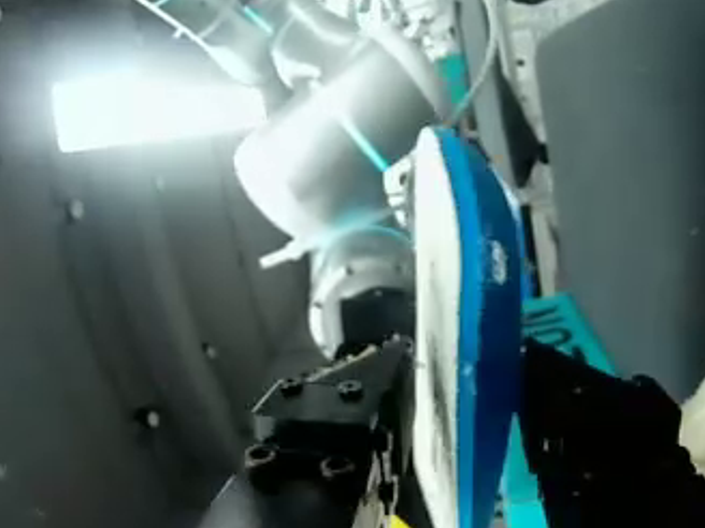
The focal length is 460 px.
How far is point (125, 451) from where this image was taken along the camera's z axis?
249.3 centimetres

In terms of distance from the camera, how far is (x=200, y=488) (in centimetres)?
308.4

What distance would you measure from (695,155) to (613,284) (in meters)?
0.254

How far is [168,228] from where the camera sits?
337.1 centimetres

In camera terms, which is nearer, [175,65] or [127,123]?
[127,123]

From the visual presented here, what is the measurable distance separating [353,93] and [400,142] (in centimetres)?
5.2

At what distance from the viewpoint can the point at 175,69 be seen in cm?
329.9

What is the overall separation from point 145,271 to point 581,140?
303.0 cm

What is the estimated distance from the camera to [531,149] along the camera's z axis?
1.179m

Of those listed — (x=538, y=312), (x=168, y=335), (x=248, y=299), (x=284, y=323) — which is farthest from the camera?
(x=284, y=323)

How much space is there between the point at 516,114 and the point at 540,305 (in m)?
0.695

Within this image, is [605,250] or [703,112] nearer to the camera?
[703,112]

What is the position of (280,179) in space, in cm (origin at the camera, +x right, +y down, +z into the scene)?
(-5.6, -6.2, 33.8)

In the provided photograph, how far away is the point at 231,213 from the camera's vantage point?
4290 millimetres

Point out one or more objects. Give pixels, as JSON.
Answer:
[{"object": "insole", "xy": [463, 368]}]

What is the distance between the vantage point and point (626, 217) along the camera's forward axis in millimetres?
346

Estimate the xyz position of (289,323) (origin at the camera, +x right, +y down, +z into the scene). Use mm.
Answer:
(-755, 695, 5269)

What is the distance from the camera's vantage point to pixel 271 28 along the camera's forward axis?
532mm
